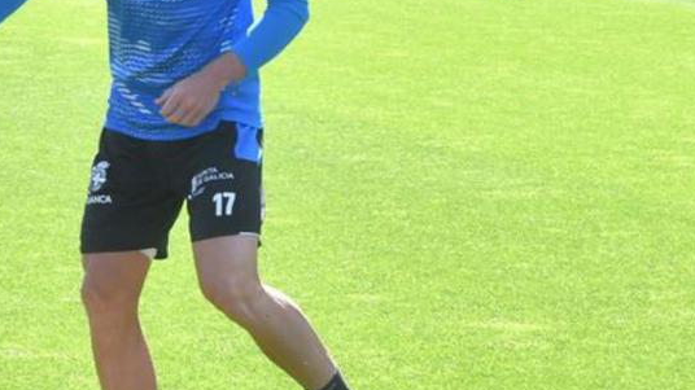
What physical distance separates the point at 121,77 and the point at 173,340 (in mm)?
2244

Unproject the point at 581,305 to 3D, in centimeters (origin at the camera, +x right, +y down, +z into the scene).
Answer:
(87, 41, 825)

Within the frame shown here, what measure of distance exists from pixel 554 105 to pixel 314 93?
5.44 ft

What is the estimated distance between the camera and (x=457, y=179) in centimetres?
1107

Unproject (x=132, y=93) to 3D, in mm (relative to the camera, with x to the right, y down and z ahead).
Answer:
(-545, -258, 5681)

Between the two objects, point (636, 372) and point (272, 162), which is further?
point (272, 162)

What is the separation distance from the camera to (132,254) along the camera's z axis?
18.6ft

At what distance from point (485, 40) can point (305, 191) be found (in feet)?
21.7

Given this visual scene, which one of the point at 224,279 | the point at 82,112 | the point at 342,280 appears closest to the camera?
the point at 224,279

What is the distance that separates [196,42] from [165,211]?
1.49ft

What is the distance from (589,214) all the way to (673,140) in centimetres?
233

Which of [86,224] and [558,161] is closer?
[86,224]

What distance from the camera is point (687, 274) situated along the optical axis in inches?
346

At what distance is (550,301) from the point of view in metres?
8.31

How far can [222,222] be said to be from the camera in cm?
551

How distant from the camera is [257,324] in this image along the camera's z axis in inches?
218

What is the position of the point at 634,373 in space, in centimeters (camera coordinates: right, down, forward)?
(94, 58, 720)

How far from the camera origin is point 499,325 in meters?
7.92

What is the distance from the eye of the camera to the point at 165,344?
7.75m

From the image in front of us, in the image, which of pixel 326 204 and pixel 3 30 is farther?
pixel 3 30

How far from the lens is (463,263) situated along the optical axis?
9027 mm

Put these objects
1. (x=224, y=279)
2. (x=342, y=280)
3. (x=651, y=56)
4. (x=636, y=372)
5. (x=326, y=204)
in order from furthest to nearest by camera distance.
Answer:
(x=651, y=56)
(x=326, y=204)
(x=342, y=280)
(x=636, y=372)
(x=224, y=279)

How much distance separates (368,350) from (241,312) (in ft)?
6.99
